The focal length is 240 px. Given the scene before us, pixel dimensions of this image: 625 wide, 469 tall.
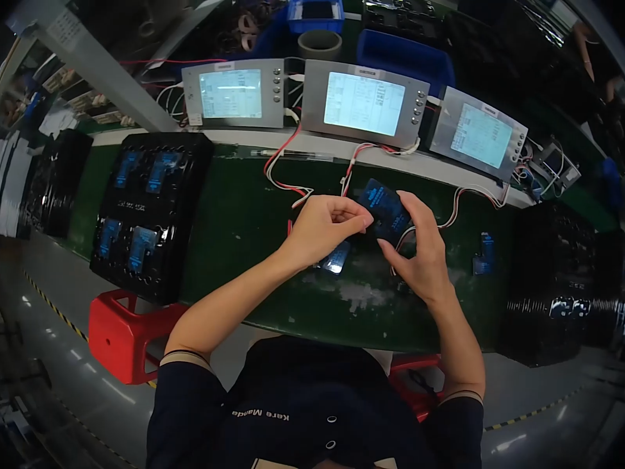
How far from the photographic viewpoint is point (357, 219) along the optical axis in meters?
0.28

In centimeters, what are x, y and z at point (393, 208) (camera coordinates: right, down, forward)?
(10.2, -3.3, 29.0)

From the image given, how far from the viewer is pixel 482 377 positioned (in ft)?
0.89

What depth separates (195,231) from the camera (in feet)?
1.24

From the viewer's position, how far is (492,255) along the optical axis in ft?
1.15

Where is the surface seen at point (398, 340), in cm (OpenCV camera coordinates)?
(14.4, 17.5, 35.1)

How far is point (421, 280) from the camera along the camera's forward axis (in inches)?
10.53

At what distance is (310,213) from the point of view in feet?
0.88

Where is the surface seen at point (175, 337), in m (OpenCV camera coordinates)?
(-0.190, 0.144, 0.273)

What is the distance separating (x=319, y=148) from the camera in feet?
1.35

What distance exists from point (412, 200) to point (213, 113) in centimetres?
35.7

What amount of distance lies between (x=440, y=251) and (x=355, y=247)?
140 mm

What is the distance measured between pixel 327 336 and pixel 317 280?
9.2cm

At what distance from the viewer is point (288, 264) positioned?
0.26 meters

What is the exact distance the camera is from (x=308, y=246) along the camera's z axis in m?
0.26

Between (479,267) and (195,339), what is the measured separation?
466 mm
